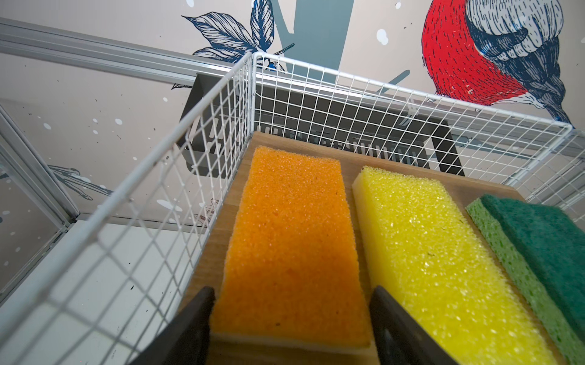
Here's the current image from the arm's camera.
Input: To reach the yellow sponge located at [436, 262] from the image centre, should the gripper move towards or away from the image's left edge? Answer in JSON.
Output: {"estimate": "away from"}
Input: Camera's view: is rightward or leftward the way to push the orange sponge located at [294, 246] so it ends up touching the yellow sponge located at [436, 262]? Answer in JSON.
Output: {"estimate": "rightward"}
